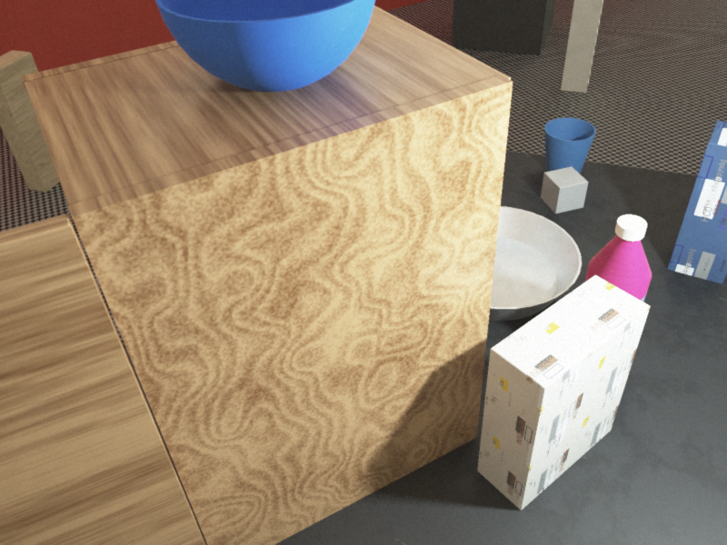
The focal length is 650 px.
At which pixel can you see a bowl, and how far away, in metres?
(267, 42), 0.420 metres

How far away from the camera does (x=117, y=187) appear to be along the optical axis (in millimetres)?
394

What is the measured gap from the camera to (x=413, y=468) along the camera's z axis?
72.6 cm

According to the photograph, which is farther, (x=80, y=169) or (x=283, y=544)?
(x=283, y=544)

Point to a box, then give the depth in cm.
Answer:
(557, 387), 57.6 cm

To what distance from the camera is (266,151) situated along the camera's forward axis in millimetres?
418

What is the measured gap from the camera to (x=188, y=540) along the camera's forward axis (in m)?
0.584

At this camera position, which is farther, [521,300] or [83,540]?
[521,300]

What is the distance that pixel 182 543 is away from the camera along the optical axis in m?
0.583

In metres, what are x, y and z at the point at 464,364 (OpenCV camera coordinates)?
(0.103, 0.094, 0.660)

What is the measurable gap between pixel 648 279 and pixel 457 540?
0.350 meters

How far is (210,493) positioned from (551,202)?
0.756 metres

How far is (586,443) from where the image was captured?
72.0 centimetres

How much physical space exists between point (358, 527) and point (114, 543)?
0.249 meters

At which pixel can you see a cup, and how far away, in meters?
[565, 149], 1.123 meters

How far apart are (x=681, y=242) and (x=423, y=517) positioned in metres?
0.551

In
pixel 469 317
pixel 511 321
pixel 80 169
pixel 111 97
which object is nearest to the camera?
pixel 80 169

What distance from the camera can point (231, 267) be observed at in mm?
446

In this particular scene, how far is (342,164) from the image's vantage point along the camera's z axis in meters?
0.444

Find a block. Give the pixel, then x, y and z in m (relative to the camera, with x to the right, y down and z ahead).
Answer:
(563, 190), at (0.327, -0.134, 1.061)

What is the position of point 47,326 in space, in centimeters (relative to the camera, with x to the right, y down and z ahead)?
(-19.2, 3.3, 39.6)
